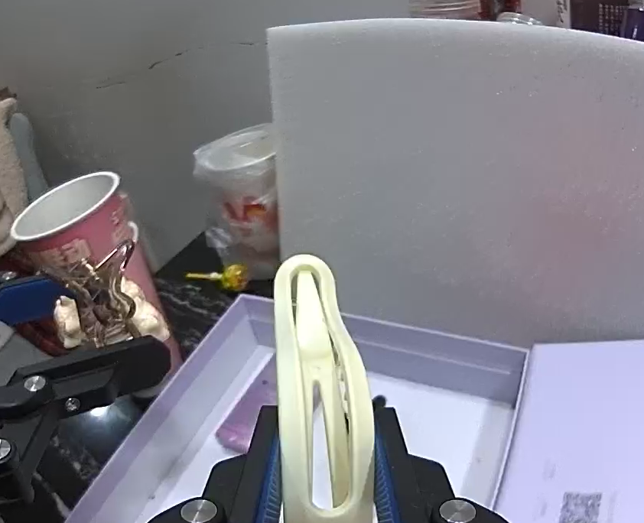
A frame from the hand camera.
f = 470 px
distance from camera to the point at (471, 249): 28.7 centimetres
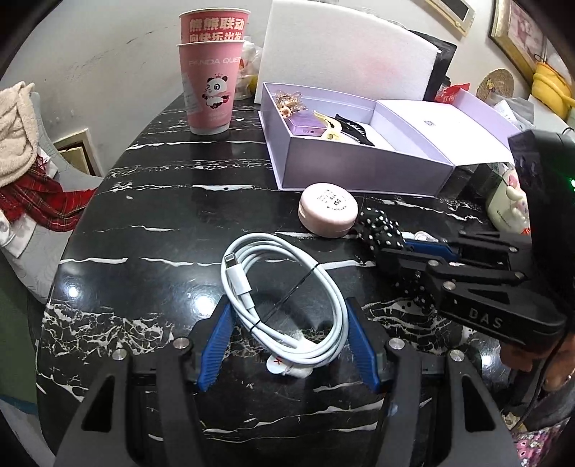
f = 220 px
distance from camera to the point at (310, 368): 10.0 centimetres
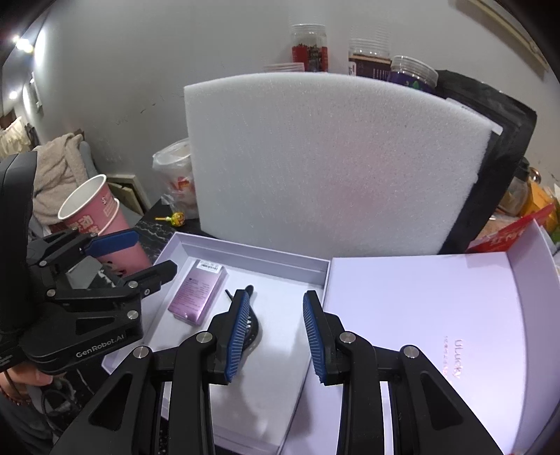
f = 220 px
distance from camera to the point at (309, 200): 22.3 centimetres
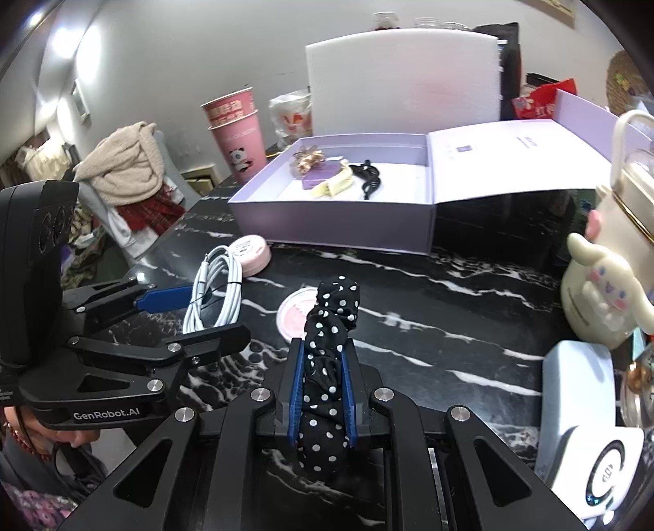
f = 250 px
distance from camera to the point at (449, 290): 19.9 centimetres
